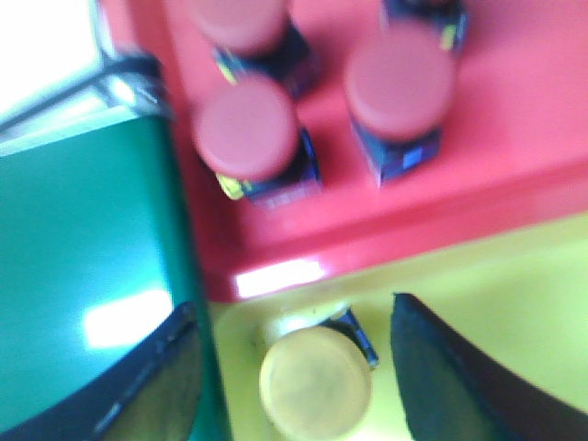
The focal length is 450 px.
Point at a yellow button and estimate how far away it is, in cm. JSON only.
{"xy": [315, 377], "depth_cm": 15.5}
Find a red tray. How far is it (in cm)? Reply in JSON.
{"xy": [509, 169], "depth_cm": 22.9}
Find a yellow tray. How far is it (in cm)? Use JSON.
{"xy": [511, 289], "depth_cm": 22.3}
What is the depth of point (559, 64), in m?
0.232
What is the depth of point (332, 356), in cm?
15.5
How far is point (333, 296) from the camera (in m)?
0.232
